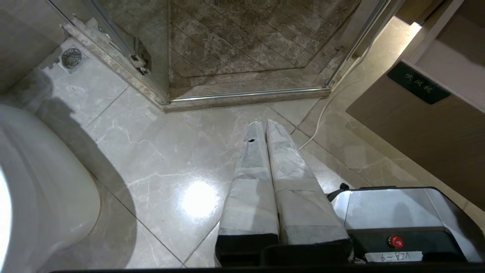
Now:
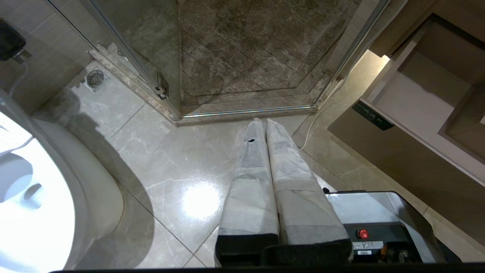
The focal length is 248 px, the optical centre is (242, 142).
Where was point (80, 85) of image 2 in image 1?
[53, 65]
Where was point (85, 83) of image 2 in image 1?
[59, 63]
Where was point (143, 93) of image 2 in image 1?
[126, 74]
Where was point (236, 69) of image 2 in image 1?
[235, 47]
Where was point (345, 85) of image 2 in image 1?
[362, 64]
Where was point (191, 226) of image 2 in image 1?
[181, 230]
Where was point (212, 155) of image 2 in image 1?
[206, 146]
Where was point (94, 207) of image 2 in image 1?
[55, 208]
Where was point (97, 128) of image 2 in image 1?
[72, 115]
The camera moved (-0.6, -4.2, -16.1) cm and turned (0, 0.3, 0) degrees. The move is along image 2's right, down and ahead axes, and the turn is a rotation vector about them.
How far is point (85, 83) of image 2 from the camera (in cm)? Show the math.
In image 1: (59, 63)
Lens distortion: small
Without the rotation = (59, 63) rotated by (0, -0.3, 0) degrees = (57, 63)
Shift in x = 57 - 85 = -28 px
Pixels from centre = 57 - 242 = -185 px
Depth = (focal length * move right - pixels from centre * move ahead) / shift = (248 * (-0.6) - (-185) * (-16.1)) / (-28) = (-148.8 - 2978.5) / (-28) = -3127.3 / (-28) = 111.7 cm
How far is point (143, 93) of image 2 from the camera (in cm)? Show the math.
In image 1: (126, 74)
Lens distortion: small
Without the rotation = (126, 74) rotated by (0, -0.3, 0) degrees = (124, 74)
Shift in x = 124 - 143 = -19 px
Pixels from centre = 124 - 242 = -118 px
Depth = (focal length * move right - pixels from centre * move ahead) / shift = (248 * (-0.6) - (-118) * (-16.1)) / (-19) = (-148.8 - 1899.8) / (-19) = -2048.6 / (-19) = 107.8 cm
